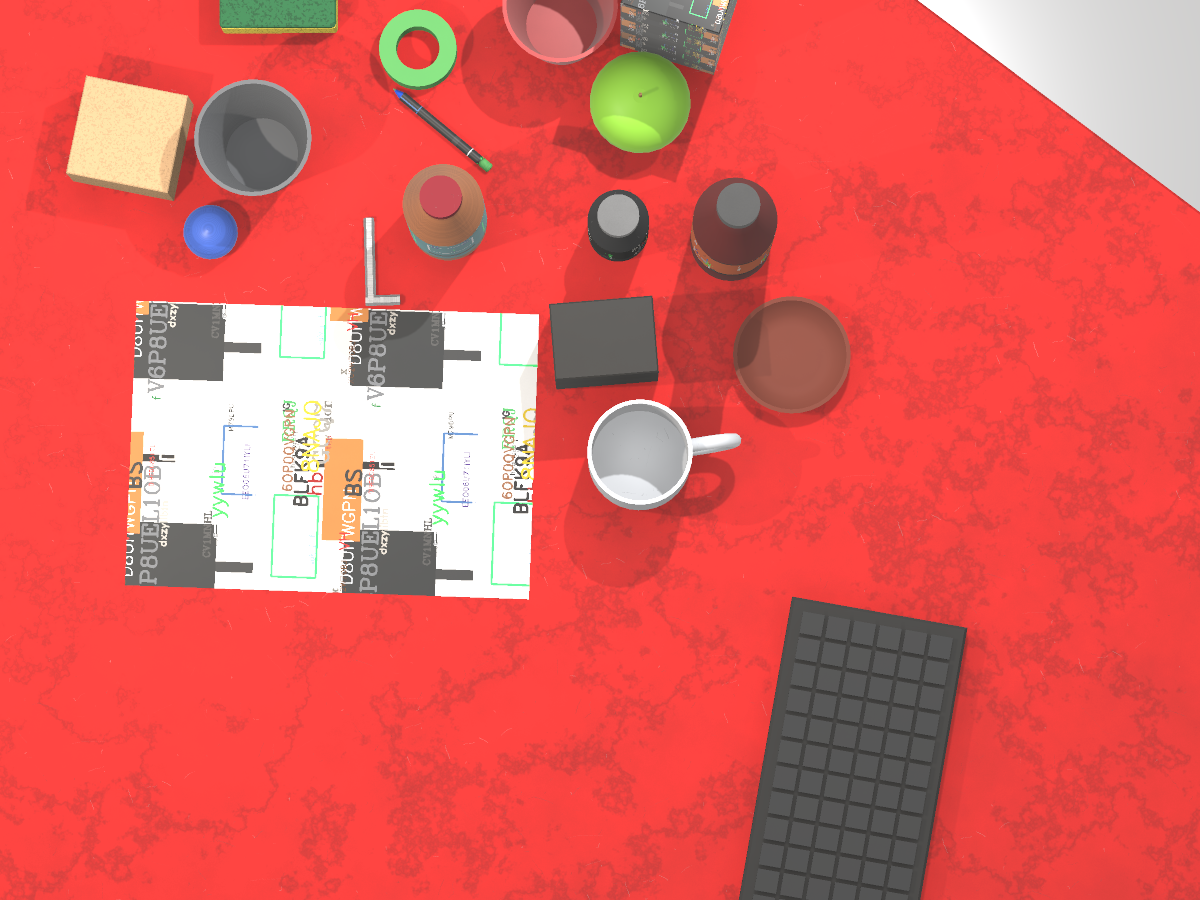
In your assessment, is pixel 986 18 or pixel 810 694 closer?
pixel 810 694

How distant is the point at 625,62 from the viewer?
3586 millimetres

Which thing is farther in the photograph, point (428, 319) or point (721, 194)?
point (428, 319)

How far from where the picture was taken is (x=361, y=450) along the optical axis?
3.626m

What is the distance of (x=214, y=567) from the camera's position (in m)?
3.620

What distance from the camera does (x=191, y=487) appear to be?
362.4cm

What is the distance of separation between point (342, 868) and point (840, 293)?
0.559m

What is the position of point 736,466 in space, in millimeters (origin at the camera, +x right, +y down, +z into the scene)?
(100, 12, 3624)

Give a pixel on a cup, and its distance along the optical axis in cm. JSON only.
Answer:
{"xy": [252, 137], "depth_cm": 363.7}

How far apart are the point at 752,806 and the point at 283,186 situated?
0.568 metres

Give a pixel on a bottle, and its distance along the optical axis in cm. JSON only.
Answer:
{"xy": [733, 229], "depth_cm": 343.1}

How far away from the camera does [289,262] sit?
3.635 m

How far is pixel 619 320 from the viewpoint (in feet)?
11.636

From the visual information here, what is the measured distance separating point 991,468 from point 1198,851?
1.044 ft

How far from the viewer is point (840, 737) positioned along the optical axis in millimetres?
3594

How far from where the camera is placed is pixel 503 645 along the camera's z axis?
361.6cm

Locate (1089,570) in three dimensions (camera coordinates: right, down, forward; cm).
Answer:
(35.9, 8.8, 361.9)

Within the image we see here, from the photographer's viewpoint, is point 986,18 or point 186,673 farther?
point 986,18

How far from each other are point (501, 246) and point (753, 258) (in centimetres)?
22.5
